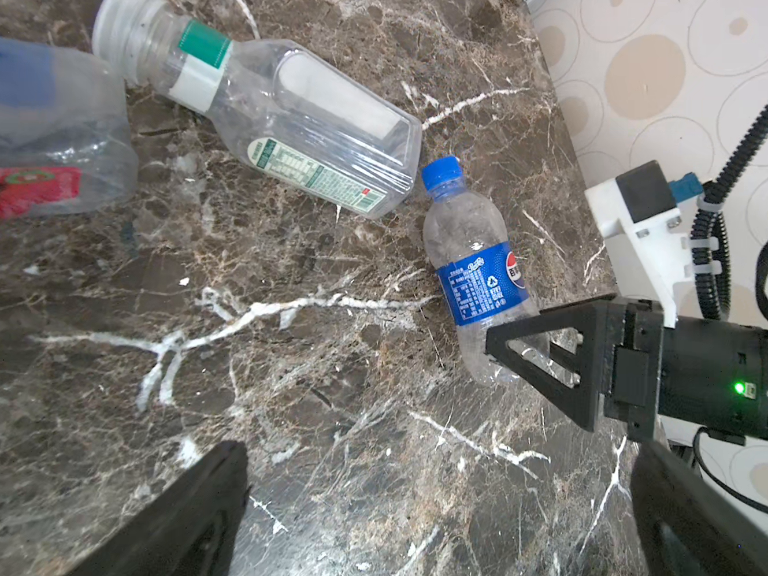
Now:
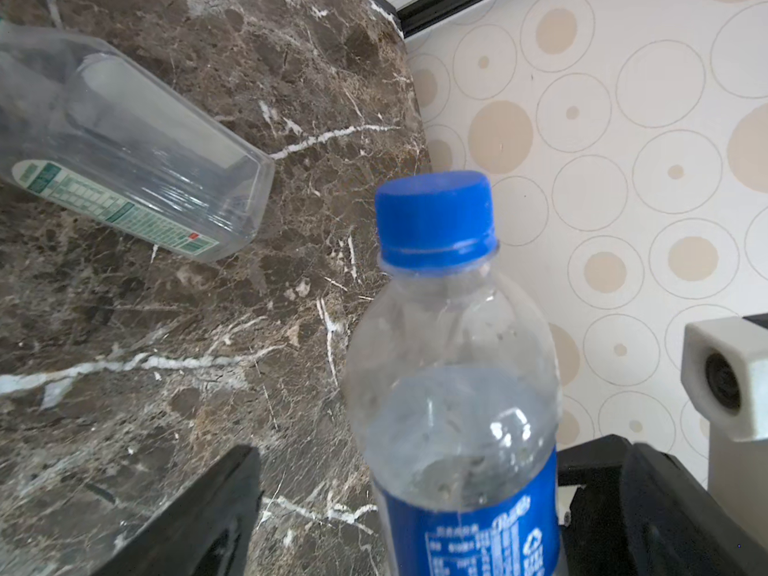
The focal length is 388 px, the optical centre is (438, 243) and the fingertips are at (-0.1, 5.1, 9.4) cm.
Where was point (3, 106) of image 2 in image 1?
[239, 103]
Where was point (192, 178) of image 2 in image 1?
[363, 141]
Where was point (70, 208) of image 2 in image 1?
[282, 180]
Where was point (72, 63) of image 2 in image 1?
[275, 61]
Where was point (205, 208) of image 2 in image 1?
[374, 165]
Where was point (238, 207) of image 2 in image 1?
[398, 163]
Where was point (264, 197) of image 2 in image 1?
[416, 158]
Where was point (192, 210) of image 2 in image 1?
[364, 167]
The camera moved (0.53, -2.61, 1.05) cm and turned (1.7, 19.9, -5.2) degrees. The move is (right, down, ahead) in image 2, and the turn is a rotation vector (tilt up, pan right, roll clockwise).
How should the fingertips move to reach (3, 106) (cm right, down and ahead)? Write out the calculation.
Match in image 1: (239, 103)
Lens distortion: small
Corrected for the turn = (239, 103) rotated by (-1.7, -19.9, 5.2) degrees = (46, 48)
Parallax in y = 48 − 106 = -58 px
Pixels from centre = 48 − 243 = -195 px
Depth = (focal length × move down − pixels from centre × move ahead) / parallax = (388 × (-2.61) − (-195) × 1.05) / (-58) = (-1012.68 − (-204.75)) / (-58) = -807.93 / (-58) = 13.9 cm
Right of the camera ≈ -15.6 cm
Down from the camera ≈ -4.6 cm
From the fingertips = (right, down, depth) − fingertips = (-15.6, -4.6, 13.9) − (-0.1, 5.1, 9.4) = (-15.5, -9.7, 4.5) cm
Between the fingers? no
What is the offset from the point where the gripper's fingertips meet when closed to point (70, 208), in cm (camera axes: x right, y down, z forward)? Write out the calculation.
Match in image 1: (282, 180)
Lens distortion: small
Corrected for the turn = (282, 180) rotated by (-1.7, -19.9, 5.2) degrees = (101, 154)
Parallax in y = 154 − 208 = -54 px
Pixels from centre = 154 − 243 = -89 px
Depth = (focal length × move down − pixels from centre × move ahead) / parallax = (388 × (-2.61) − (-89) × 1.05) / (-54) = (-1012.68 − (-93.45)) / (-54) = -919.23 / (-54) = 17.0 cm
Right of the camera ≈ -16.2 cm
Down from the camera ≈ -1.4 cm
From the fingertips = (right, down, depth) − fingertips = (-16.2, -1.4, 17.0) − (-0.1, 5.1, 9.4) = (-16.1, -6.5, 7.6) cm
Between the fingers? no
